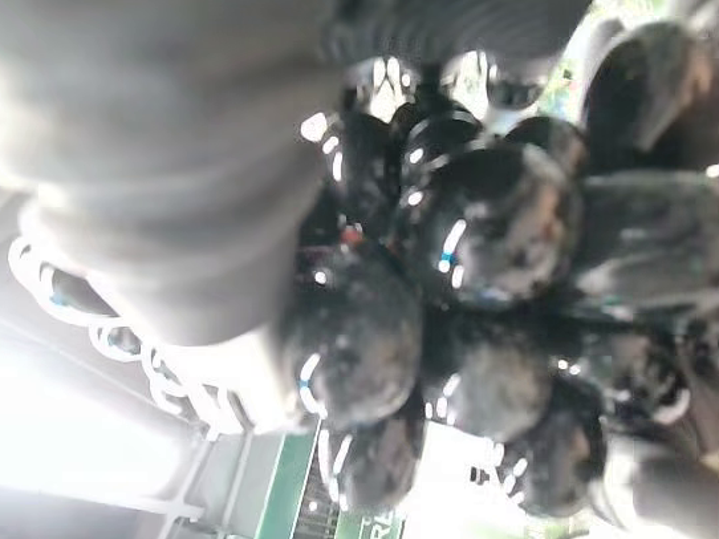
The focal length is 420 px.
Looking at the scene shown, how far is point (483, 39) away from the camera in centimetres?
7.4

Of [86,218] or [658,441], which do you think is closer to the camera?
[86,218]

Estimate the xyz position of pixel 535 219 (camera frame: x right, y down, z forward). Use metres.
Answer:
(0.028, -0.008, 0.067)

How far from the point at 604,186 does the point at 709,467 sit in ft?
0.194

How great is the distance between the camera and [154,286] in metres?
0.066

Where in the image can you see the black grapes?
(486, 243)

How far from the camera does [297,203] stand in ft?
0.224

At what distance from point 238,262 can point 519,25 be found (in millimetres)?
61

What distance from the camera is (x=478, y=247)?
69 mm

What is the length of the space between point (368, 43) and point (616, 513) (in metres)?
0.101

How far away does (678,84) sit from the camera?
0.268 feet

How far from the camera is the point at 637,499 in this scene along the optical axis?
8.2 centimetres

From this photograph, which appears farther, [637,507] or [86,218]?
[637,507]

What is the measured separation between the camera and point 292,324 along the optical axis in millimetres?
76

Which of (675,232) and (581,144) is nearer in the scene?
(675,232)

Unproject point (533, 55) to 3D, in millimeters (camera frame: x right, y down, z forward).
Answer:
(32, -39, 79)

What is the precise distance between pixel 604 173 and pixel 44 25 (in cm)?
9.1

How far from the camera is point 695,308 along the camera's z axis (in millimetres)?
68
